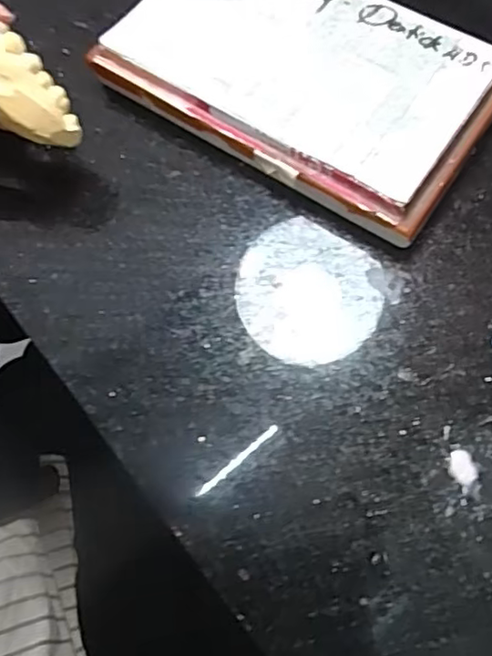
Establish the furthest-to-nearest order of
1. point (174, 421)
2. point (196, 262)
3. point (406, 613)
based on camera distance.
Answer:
point (196, 262) > point (174, 421) > point (406, 613)

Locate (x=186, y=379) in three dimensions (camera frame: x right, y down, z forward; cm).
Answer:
(-1.9, 1.7, 21.4)

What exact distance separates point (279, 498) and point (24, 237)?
0.458ft

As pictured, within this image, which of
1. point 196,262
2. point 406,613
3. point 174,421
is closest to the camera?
point 406,613

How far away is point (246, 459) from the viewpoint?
20.2cm

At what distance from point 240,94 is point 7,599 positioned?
274 millimetres

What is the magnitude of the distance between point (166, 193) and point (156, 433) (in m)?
0.095

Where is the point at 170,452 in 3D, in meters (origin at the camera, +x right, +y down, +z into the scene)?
(-0.023, 0.040, 0.205)

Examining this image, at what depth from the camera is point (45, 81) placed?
21.7 cm

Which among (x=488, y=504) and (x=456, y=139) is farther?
(x=456, y=139)

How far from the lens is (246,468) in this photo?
0.660 ft

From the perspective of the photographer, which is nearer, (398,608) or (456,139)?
(398,608)

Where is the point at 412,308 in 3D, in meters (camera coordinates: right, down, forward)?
(0.061, -0.008, 0.213)

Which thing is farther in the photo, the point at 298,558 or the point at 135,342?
the point at 135,342

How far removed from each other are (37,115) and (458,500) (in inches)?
7.52

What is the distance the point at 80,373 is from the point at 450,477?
0.130 meters

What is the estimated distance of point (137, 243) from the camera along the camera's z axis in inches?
9.27

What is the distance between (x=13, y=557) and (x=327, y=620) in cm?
22.2

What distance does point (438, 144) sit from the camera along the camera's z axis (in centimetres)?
21.1

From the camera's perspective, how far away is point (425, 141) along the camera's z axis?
0.697 ft

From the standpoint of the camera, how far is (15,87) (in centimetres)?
20.9

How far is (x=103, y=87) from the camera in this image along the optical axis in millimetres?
263

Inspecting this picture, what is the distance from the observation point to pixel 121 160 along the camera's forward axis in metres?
0.250
